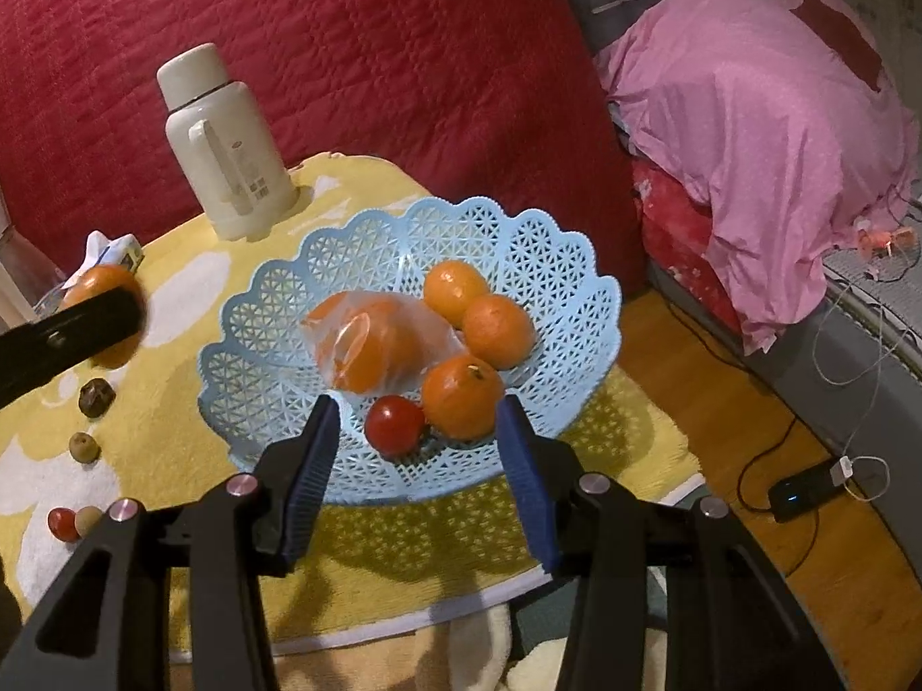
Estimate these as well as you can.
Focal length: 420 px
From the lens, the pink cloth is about twenty-five inches away.
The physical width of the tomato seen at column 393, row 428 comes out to one inch.
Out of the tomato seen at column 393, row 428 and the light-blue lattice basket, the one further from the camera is the light-blue lattice basket.
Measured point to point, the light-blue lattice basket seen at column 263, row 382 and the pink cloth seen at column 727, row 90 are forty inches apart.
